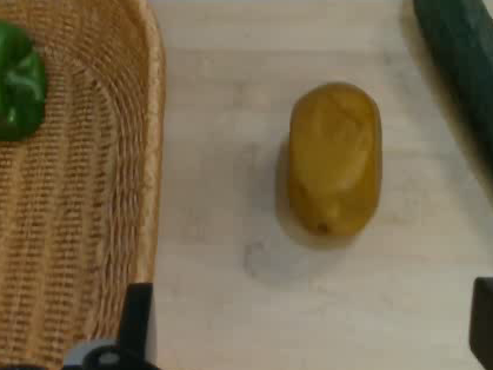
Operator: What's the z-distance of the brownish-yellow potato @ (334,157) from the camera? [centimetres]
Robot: 38
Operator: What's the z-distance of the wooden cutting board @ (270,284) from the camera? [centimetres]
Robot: 41
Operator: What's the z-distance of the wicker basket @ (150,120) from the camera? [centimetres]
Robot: 38
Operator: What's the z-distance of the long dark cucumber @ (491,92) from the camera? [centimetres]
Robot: 40
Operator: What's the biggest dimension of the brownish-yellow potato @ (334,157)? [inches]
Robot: 3
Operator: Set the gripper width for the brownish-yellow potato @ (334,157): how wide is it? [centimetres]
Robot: 5
